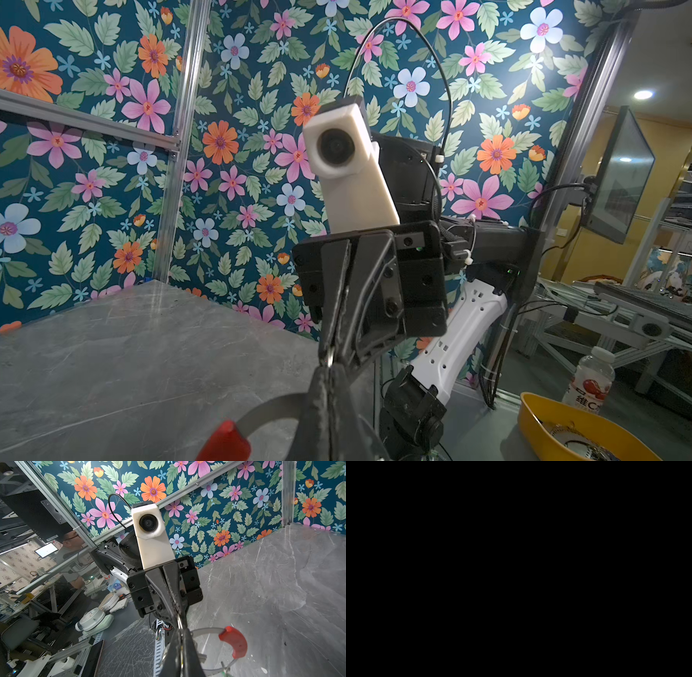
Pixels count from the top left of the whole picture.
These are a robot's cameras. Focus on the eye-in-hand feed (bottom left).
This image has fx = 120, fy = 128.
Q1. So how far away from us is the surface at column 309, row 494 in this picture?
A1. 55.7 cm

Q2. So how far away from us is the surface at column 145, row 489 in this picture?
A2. 56.9 cm

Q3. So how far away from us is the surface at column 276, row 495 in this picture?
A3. 65.7 cm

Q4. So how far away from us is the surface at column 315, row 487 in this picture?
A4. 52.6 cm

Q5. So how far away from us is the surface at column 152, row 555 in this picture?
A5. 16.5 cm

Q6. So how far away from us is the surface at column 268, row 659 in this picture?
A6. 31.2 cm

